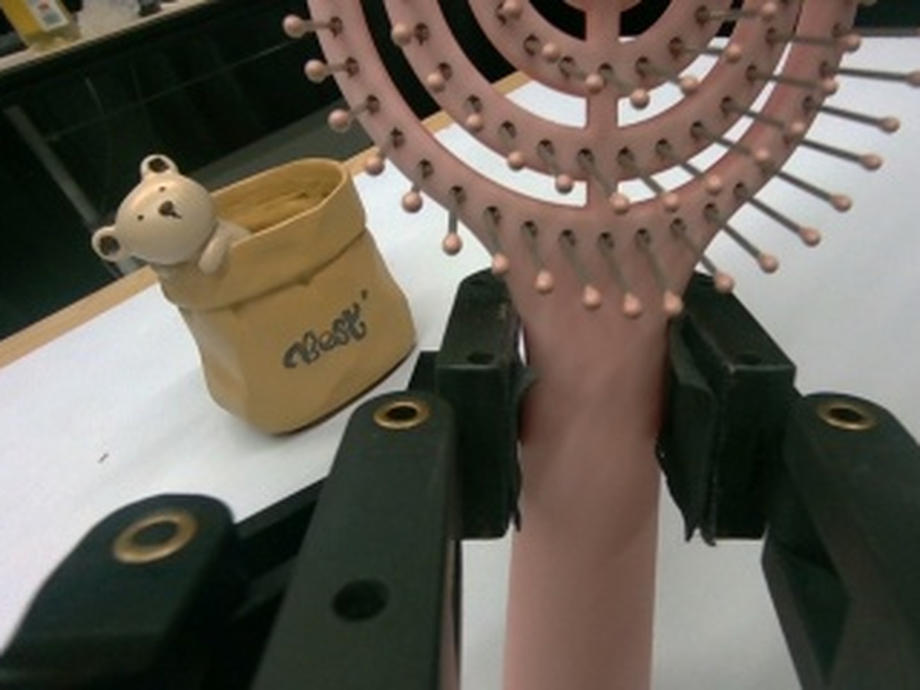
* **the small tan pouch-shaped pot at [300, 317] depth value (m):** 0.218
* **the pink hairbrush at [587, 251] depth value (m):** 0.089
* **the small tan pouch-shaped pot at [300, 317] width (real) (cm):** 6.9
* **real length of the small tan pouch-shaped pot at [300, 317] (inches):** 3.9
